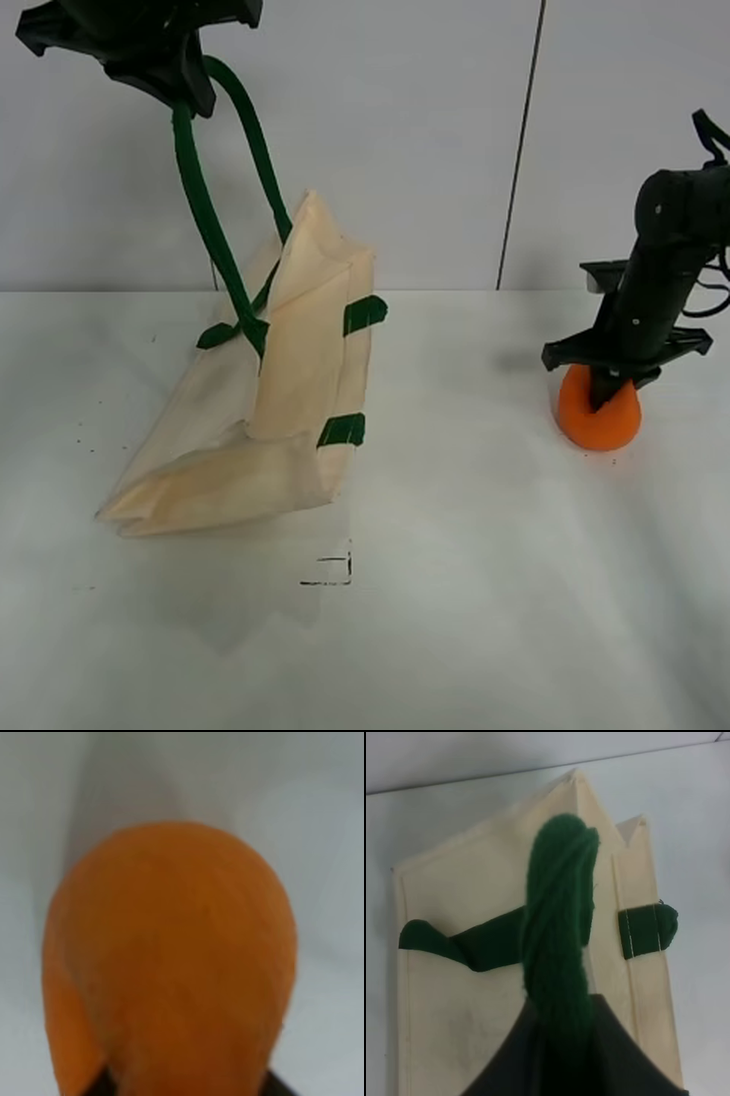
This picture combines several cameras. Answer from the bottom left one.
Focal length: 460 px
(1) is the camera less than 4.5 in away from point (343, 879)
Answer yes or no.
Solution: no
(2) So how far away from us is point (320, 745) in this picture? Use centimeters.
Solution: 13.7 cm
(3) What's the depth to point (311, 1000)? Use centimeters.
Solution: 16.7 cm
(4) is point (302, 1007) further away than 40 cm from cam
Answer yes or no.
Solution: no
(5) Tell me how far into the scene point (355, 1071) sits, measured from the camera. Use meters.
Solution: 0.119 m
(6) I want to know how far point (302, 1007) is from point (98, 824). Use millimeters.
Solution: 95 mm
